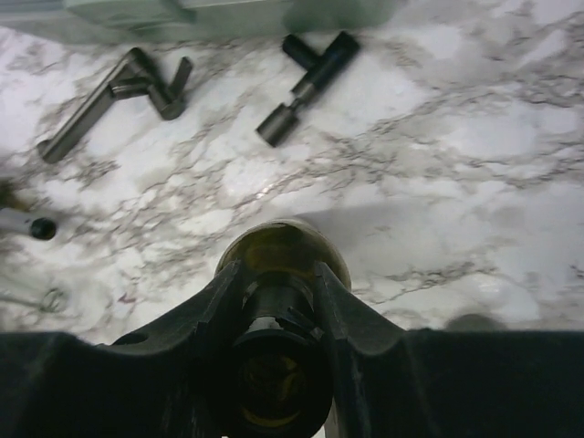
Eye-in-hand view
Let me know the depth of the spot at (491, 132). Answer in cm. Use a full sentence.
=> The picture puts the spot at (491, 132) at a depth of 32.3 centimeters.
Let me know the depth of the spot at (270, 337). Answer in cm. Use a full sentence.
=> The picture puts the spot at (270, 337) at a depth of 8.9 centimeters.
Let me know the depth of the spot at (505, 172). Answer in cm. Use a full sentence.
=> The picture puts the spot at (505, 172) at a depth of 32.4 centimeters.
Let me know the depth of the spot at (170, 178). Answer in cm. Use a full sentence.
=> The picture puts the spot at (170, 178) at a depth of 42.3 centimeters.
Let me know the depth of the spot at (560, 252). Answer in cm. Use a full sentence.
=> The picture puts the spot at (560, 252) at a depth of 31.8 centimeters.
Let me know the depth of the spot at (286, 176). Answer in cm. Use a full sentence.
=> The picture puts the spot at (286, 176) at a depth of 38.3 centimeters.
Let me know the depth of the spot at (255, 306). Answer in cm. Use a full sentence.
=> The distance between the lens and the spot at (255, 306) is 11.6 centimeters.
